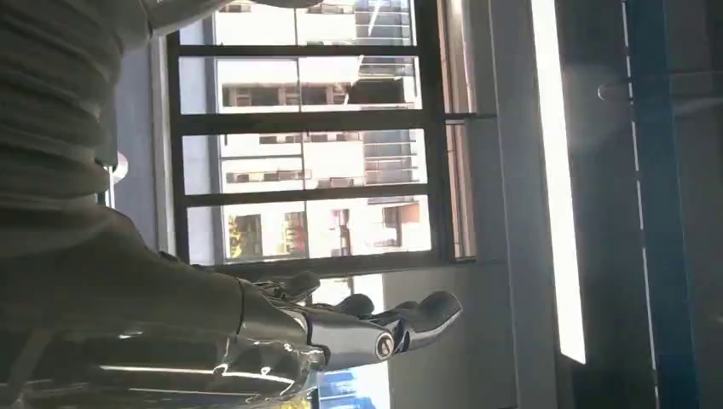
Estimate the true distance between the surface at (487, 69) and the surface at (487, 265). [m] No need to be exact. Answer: roughly 1.4m
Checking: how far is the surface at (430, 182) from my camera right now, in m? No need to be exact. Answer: roughly 2.5m
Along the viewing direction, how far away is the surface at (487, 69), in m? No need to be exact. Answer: roughly 2.6m
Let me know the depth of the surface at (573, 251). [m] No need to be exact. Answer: roughly 1.6m
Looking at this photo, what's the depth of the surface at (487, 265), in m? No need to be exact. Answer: roughly 2.5m
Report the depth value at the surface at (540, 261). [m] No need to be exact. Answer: roughly 2.2m
